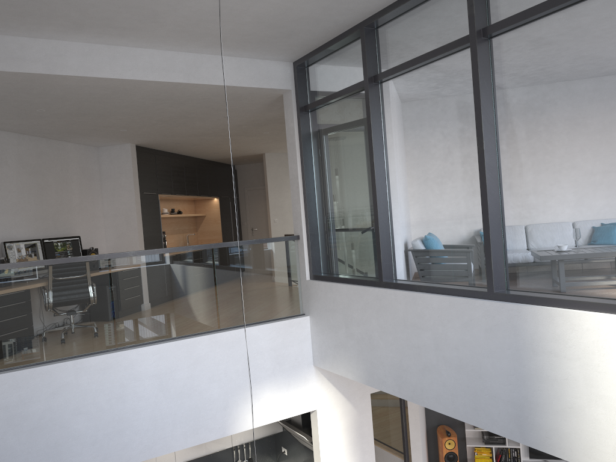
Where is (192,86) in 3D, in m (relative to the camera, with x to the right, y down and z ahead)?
(-1.17, -1.46, 5.39)

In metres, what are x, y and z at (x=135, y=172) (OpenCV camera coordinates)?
(-2.79, -0.94, 8.64)

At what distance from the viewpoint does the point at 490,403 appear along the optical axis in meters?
3.81

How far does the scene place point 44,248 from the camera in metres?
7.23

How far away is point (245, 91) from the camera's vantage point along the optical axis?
5780 mm

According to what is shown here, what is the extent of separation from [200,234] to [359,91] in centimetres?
760

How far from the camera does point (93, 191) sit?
335 inches

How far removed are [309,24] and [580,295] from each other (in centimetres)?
314

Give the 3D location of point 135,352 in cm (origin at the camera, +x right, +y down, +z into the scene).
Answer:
(-160, 112, 494)

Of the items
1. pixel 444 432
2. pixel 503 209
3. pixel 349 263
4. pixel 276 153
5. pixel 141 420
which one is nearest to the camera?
pixel 503 209

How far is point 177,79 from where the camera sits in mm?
5199

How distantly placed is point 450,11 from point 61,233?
6.17m

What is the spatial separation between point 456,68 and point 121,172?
6172 mm

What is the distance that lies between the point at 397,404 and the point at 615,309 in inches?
201

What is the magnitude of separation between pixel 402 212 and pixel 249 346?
2147mm

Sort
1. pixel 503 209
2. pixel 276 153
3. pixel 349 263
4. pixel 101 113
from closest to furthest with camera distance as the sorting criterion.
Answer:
pixel 503 209
pixel 349 263
pixel 101 113
pixel 276 153

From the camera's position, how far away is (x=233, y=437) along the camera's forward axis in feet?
25.1

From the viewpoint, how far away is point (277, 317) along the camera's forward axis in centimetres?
582

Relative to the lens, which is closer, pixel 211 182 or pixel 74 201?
pixel 74 201

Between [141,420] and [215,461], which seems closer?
[141,420]

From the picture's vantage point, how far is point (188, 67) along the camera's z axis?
207 inches

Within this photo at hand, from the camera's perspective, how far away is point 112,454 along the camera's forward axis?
4822mm

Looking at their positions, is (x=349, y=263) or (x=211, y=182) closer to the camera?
(x=349, y=263)
